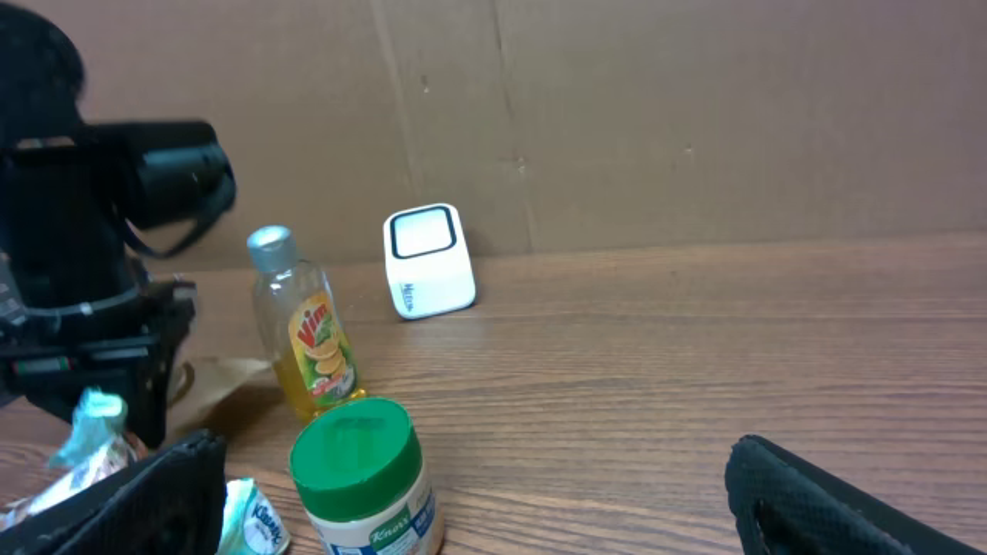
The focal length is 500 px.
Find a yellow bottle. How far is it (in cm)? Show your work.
Location: (306, 346)
Edges: (261, 333), (333, 307)
Size in the image = √((333 − 261)² + (333 − 307)²) = 77 px
True size ≈ 5.6 cm
Depth = focal length × true size / size in the image = 500 × 5.6 / 77 = 36.4 cm
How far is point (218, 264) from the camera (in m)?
0.84
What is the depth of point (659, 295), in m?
0.50
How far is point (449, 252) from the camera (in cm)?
53.8
